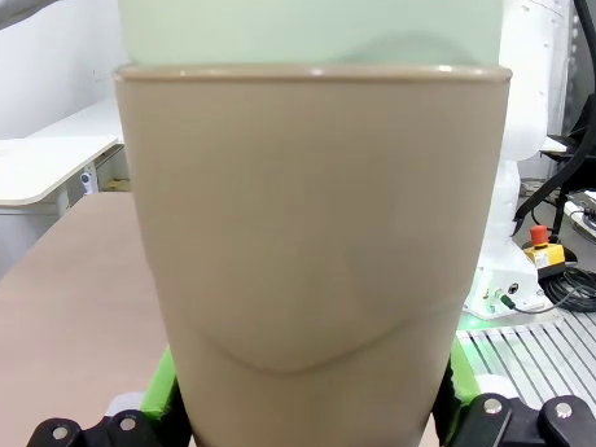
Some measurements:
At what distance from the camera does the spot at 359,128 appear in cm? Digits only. 6.3
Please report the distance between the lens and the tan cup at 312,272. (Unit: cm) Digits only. 7.3
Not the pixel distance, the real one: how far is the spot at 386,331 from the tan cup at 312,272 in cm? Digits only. 2.0
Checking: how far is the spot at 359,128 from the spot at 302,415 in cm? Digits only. 5.8
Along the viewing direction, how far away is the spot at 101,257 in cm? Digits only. 68.1
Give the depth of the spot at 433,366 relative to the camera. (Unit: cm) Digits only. 9.6
